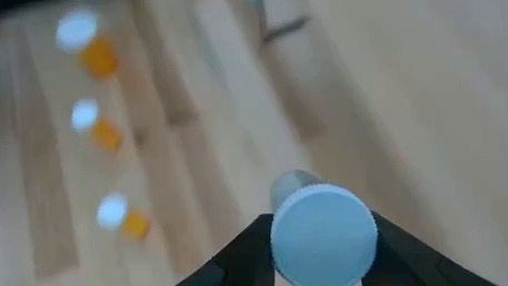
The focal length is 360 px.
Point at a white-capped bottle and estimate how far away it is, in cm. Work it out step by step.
Pixel: (322, 239)
Endpoints: (270, 232), (378, 232)
Size in pixels = 378 − 270 = 108 px
Real size ≈ 2.6 cm
Distance from the camera = focal length × real size / size in pixels = 360 × 2.6 / 108 = 8.7 cm
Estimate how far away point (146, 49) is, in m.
0.48
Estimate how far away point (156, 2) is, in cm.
51.5
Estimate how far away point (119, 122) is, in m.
0.44
